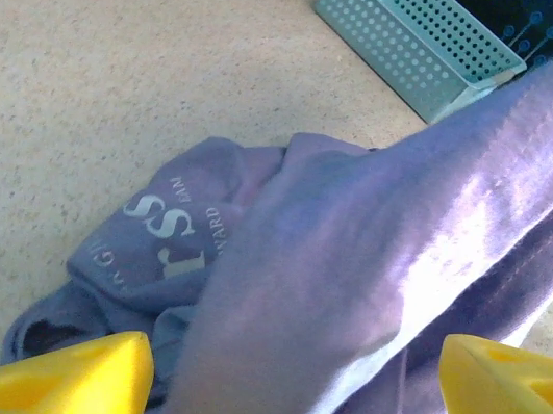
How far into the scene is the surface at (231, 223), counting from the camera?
roughly 30.6 centimeters
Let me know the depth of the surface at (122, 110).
roughly 38.7 centimeters
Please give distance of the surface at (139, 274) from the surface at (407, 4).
roughly 69.0 centimeters
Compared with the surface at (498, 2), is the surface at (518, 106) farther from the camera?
no
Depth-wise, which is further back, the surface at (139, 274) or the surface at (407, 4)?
the surface at (407, 4)
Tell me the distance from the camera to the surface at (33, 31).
roughly 40.4 centimeters
